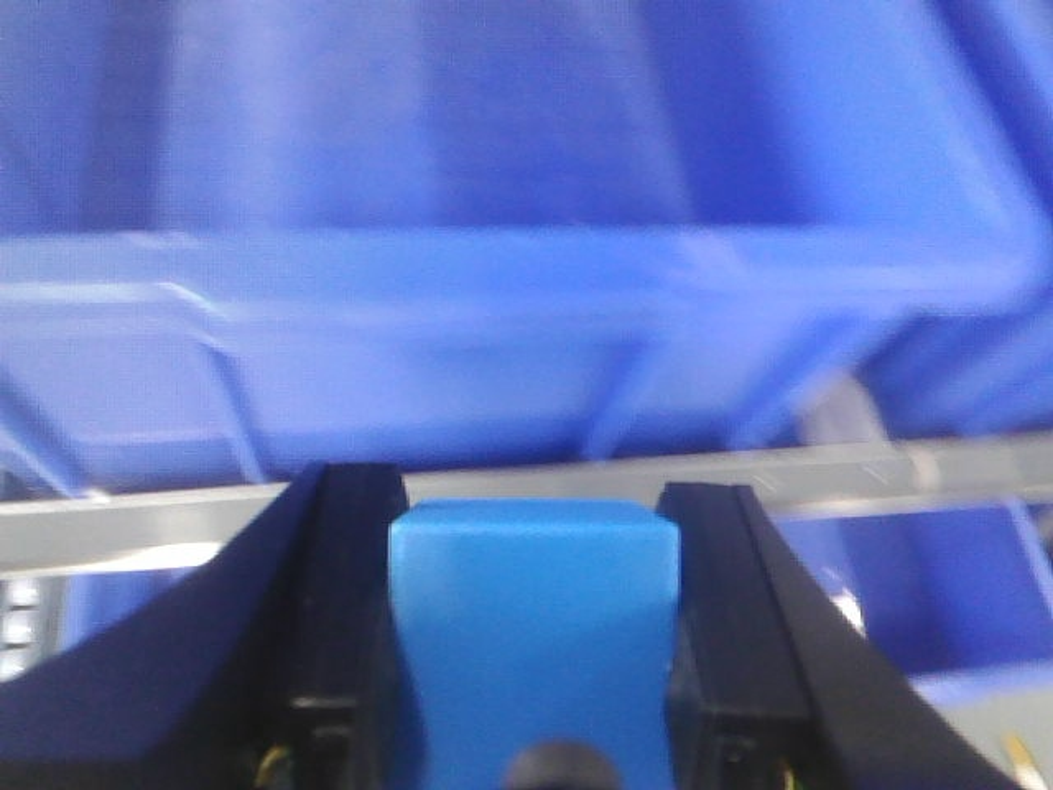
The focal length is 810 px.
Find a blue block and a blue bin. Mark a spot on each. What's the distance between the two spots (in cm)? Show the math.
Blue block: at (535, 608), depth: about 9.2 cm
Blue bin: at (440, 292), depth: about 21.5 cm
Gap across the image: about 5.1 cm
Depth gap = 21.5 - 9.2 = 12.3 cm
Distance = sqrt(gap across the image^2 + depth gap^2) = sqrt(5.1^2 + 12.3^2) = 13.3 cm
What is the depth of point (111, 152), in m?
0.422
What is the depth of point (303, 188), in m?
0.421
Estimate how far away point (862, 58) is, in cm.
32.4
